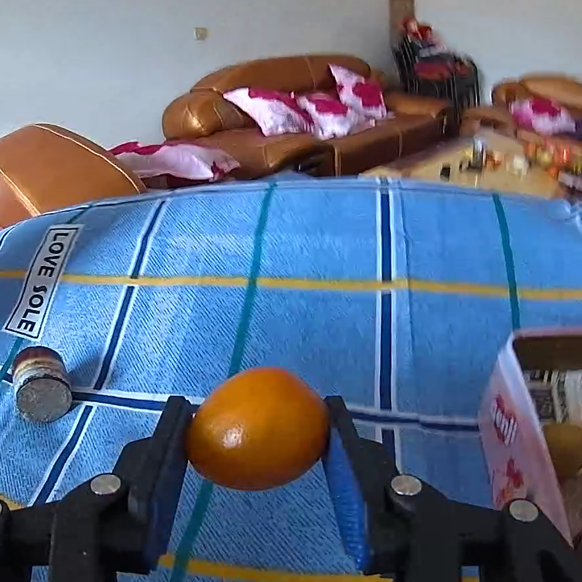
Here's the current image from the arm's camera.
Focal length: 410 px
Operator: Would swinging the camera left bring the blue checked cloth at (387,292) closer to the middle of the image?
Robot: no
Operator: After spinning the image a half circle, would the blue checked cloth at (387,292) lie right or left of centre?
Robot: left
